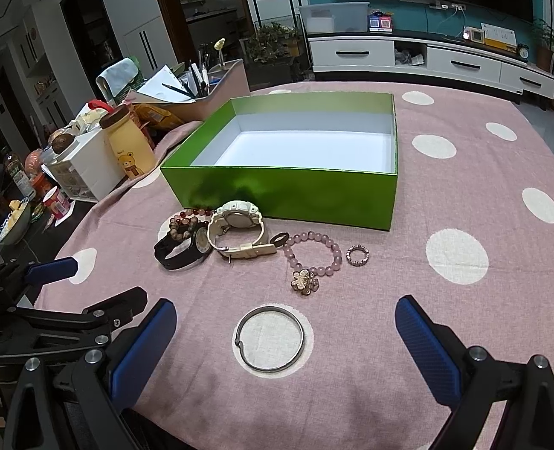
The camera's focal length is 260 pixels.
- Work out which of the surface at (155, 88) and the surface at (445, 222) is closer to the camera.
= surface at (445, 222)
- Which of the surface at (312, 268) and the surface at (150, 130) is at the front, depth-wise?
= surface at (312, 268)
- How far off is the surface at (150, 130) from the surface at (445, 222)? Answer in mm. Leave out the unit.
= 597
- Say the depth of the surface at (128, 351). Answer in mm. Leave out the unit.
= 71
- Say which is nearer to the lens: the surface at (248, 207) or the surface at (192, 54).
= surface at (248, 207)
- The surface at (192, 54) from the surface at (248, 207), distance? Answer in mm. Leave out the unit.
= 2885
